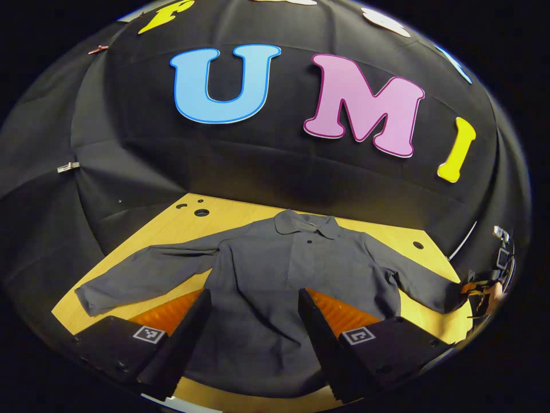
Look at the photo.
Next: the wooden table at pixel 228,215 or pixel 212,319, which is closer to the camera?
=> Pixel 212,319, it seems.
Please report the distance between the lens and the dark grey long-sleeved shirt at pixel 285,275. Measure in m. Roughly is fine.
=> It's about 0.39 meters away.
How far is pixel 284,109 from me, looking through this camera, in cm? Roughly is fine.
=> Its depth is about 43 centimeters.
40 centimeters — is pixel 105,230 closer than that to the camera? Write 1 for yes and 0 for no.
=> 0
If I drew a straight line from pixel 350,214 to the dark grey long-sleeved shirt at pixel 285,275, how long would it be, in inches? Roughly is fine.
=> My estimate is 15 inches.
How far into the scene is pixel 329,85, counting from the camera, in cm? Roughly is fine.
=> The depth is 36 centimeters.
